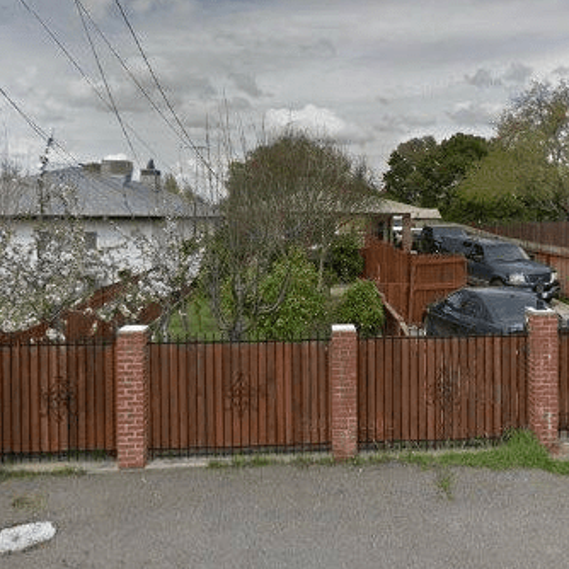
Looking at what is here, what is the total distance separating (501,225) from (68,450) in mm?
30215

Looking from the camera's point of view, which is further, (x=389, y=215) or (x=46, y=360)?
(x=389, y=215)

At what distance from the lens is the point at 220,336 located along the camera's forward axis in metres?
10.4

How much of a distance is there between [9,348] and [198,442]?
2.23 metres

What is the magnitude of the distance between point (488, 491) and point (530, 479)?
20.9 inches

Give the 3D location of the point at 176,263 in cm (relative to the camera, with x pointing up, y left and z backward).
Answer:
(35, 156, -868)

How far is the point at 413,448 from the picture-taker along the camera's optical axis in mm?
6491

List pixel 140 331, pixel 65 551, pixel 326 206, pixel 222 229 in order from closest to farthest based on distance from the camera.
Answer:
pixel 65 551 < pixel 140 331 < pixel 222 229 < pixel 326 206

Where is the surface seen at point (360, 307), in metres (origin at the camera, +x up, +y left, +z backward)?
(-0.44, -1.59, -11.84)

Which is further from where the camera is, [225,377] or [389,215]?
[389,215]

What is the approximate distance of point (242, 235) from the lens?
382 inches

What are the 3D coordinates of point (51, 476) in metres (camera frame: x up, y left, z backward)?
(-1.91, 2.33, -6.38)

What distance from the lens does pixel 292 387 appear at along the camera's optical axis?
648 cm

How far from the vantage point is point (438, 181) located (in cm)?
5292

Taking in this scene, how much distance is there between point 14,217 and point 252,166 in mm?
8572

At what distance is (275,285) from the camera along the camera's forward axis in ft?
34.9

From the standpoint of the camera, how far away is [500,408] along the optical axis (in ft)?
21.2

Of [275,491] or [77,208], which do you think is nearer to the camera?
[275,491]

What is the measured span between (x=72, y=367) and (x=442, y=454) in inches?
160

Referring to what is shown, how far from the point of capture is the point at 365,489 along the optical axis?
571cm

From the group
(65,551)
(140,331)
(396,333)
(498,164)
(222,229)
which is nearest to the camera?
(65,551)

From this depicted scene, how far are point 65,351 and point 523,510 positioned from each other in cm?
480

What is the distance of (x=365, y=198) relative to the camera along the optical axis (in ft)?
62.4
